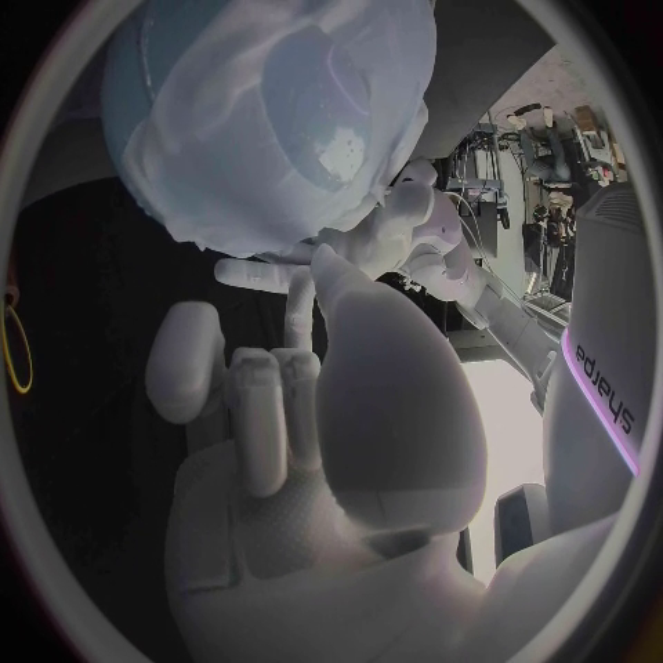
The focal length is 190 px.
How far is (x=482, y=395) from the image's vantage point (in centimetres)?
165.5
